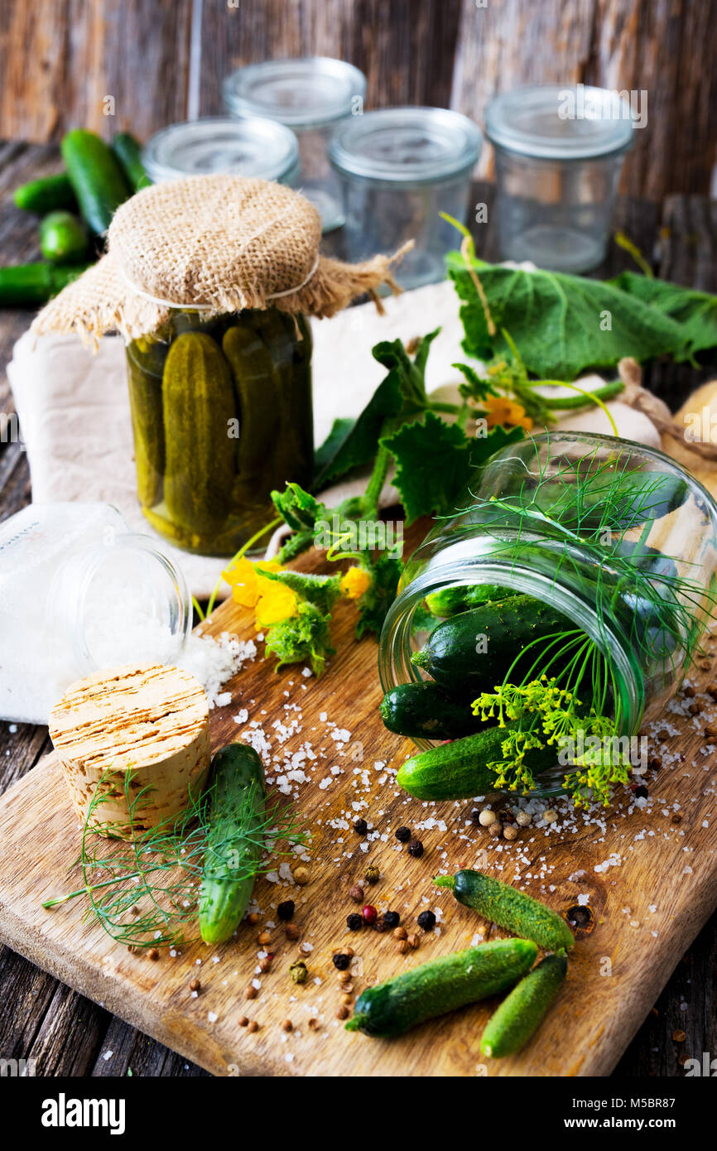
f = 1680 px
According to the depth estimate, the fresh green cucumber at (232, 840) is 25.7 inches from the camera.
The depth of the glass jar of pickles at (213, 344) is 29.0 inches.
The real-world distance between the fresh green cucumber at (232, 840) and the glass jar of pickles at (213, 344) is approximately 8.7 inches.
